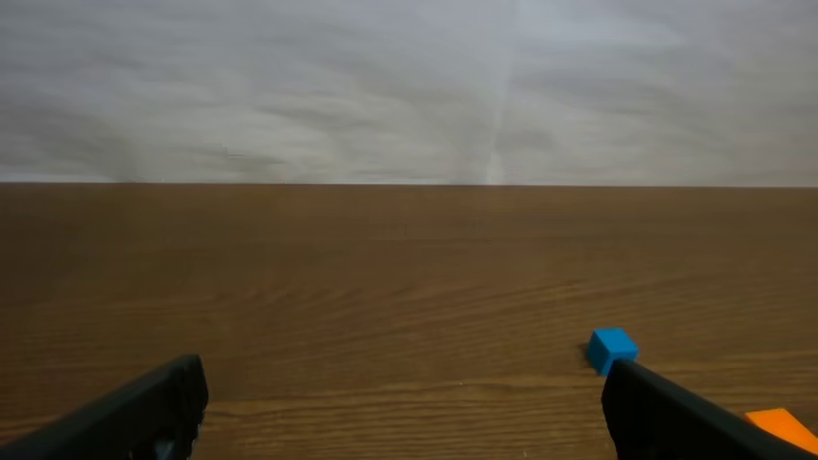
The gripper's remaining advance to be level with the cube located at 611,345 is 8 in.
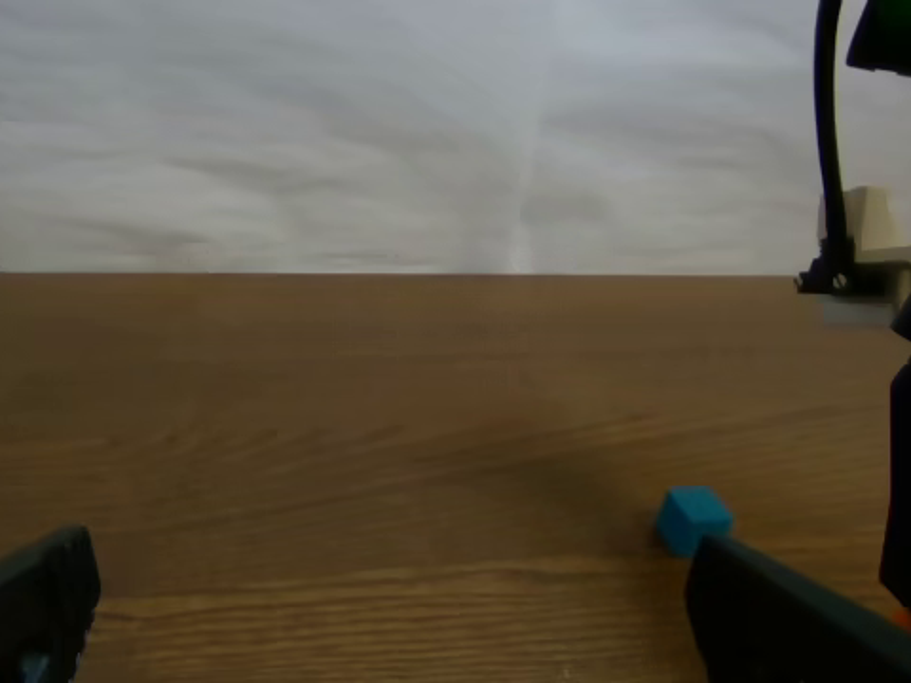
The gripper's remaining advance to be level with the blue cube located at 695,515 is 8 in.
